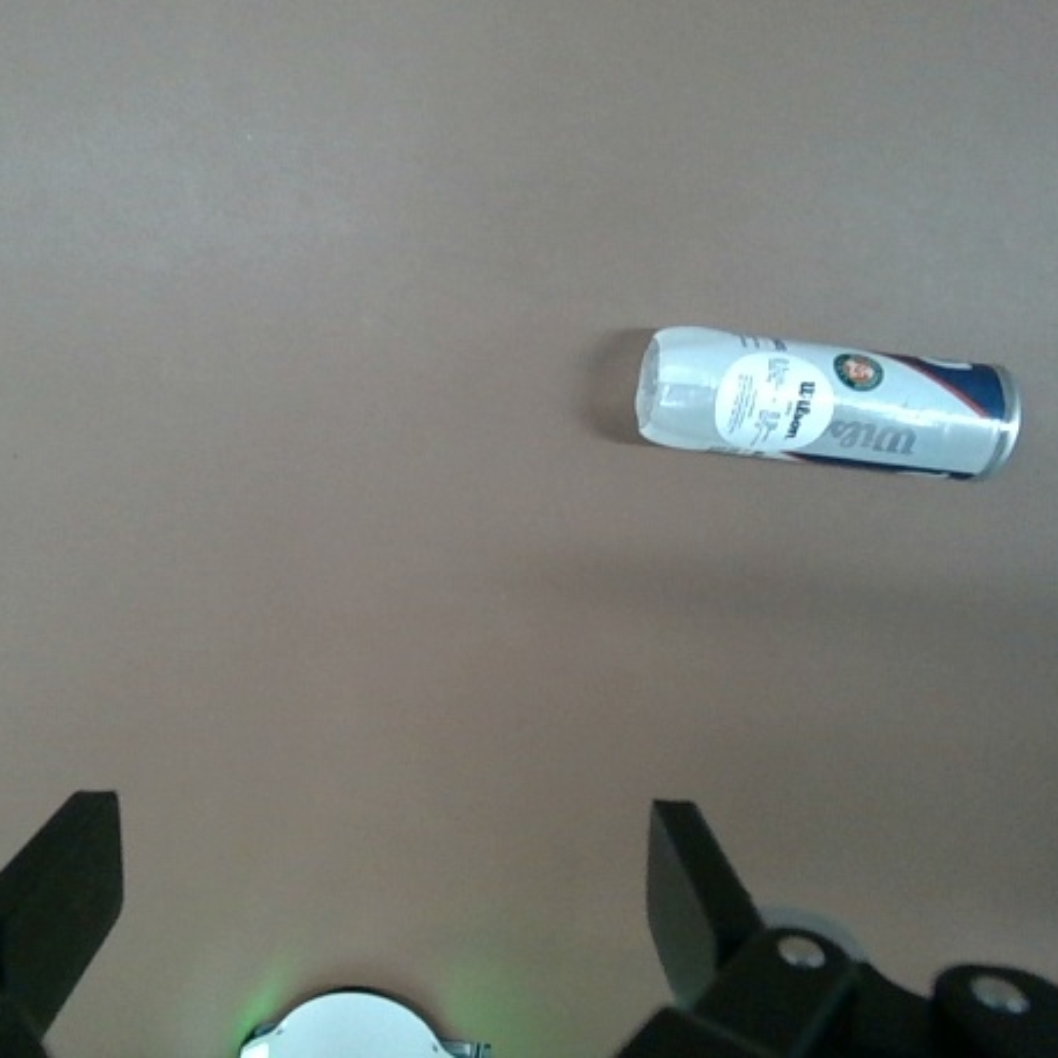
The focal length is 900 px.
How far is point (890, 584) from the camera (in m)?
0.628
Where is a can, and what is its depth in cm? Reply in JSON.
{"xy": [716, 392], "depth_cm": 52.8}
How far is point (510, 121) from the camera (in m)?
0.566
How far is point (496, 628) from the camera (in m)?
0.644
